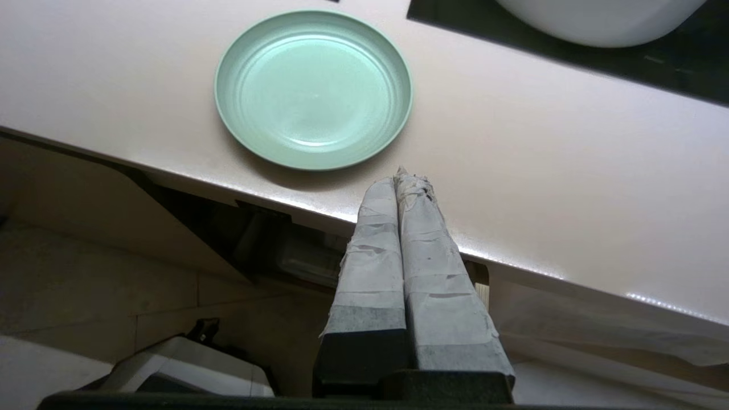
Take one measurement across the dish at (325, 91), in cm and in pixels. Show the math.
Real size ≈ 20.2 cm
Edges: (214, 91), (412, 91)
Apparent size = 412 - 214 = 198 px
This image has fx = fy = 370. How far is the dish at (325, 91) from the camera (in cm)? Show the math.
Distance = focal length · real size / apparent size = 370 · 20.2 / 198 = 37.7 cm
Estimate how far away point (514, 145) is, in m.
0.41
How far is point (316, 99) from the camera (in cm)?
40.6
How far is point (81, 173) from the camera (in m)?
0.43
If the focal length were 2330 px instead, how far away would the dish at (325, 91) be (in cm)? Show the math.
Distance = focal length · real size / apparent size = 2330 · 20.2 / 198 = 237.7 cm
